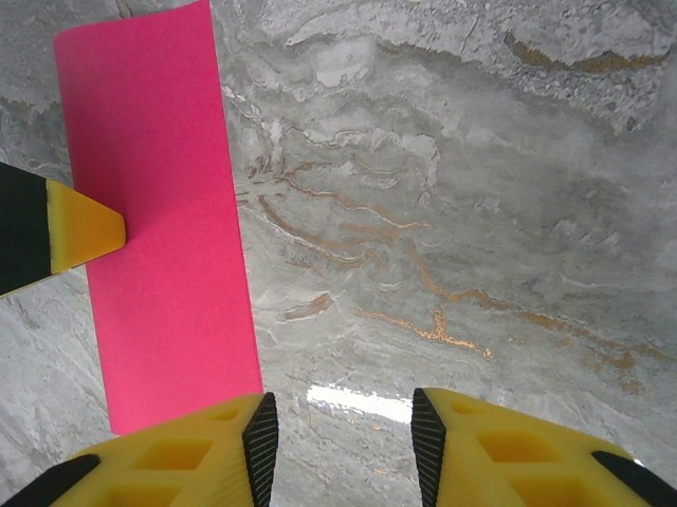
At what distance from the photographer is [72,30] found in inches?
8.79

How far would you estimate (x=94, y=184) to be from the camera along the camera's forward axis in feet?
0.720

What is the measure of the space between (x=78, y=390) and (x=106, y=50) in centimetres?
20.0

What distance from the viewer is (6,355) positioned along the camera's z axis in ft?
0.993

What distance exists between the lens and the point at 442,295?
0.136m

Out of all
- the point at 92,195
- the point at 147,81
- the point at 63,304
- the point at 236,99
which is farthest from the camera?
the point at 63,304

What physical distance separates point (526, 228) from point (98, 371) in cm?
24.5

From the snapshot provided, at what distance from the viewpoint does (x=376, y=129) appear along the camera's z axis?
14.3 centimetres

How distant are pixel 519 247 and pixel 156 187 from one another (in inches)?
6.40

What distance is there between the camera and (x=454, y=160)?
0.131m

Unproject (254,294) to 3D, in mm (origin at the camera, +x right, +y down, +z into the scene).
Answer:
(-37, 17, 177)

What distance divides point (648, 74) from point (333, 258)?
0.107 metres

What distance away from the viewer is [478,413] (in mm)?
76

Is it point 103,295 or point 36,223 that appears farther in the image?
point 103,295

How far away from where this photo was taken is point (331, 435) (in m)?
0.163

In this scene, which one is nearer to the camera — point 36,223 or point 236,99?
point 36,223

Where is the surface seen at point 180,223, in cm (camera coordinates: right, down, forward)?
(-7.4, -1.4, 19.1)

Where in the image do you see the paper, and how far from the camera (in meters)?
[160,190], 0.196 meters
